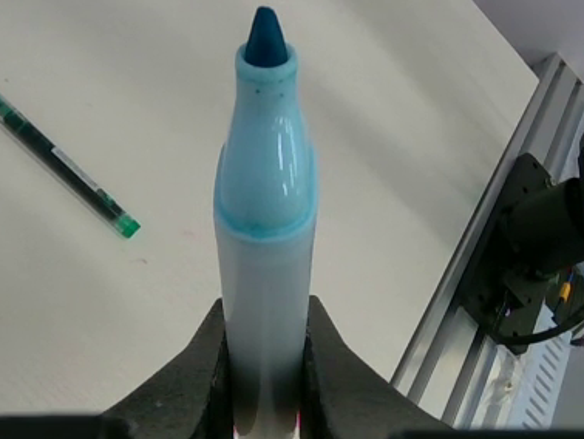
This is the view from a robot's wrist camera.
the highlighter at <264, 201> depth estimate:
3.0 inches
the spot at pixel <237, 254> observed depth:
3.3 inches
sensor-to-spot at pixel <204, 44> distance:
15.8 inches
